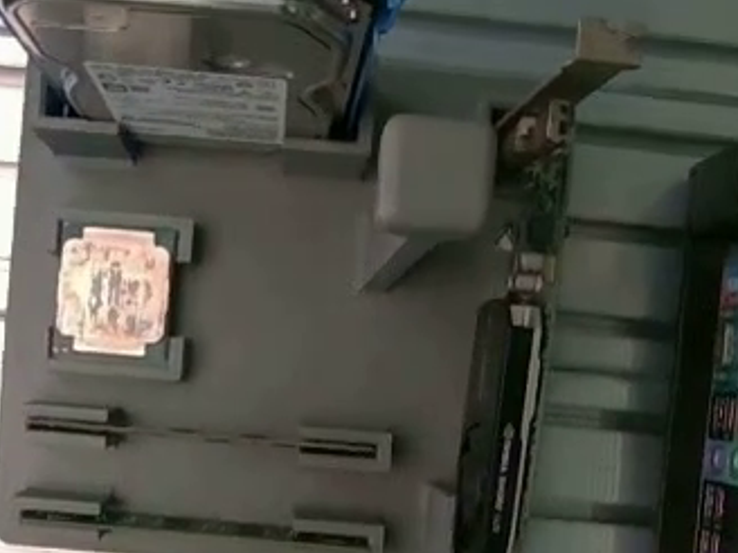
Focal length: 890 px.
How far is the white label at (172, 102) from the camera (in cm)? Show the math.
True size ~ 6.2 cm
Opposite edges: (101, 96), (285, 112)
Size in the image = sqrt((285 - 101)**2 + (112 - 96)**2) = 185 px
Depth = focal length * true size / size in the image = 890 * 6.2 / 185 = 29.8 cm
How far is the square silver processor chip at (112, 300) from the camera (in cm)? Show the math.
True size ~ 4.9 cm
Opposite edges: (108, 354), (119, 231)
Size in the image = sqrt((119 - 108)**2 + (354 - 231)**2) = 123 px
Depth = focal length * true size / size in the image = 890 * 4.9 / 123 = 35.5 cm
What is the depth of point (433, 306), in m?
0.363
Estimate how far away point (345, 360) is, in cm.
36.3
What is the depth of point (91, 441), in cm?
34.2
